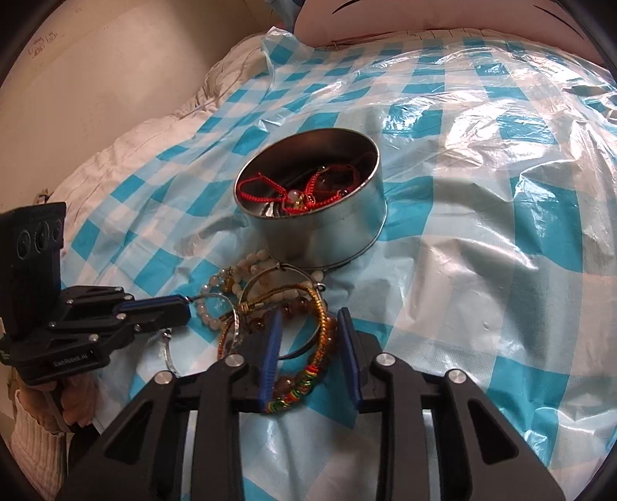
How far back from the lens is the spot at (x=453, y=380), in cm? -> Around 6.1 cm.
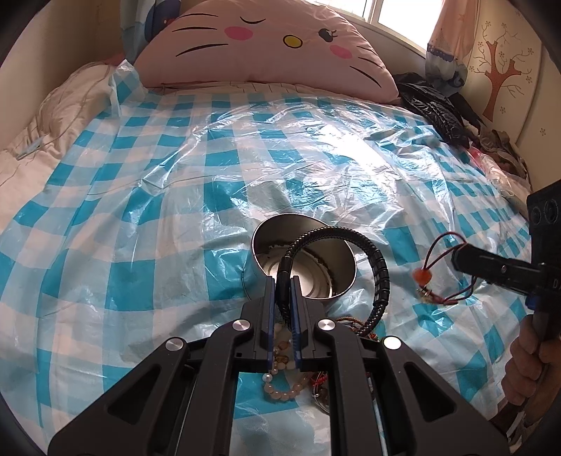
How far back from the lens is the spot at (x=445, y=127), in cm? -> Around 64.9 cm.
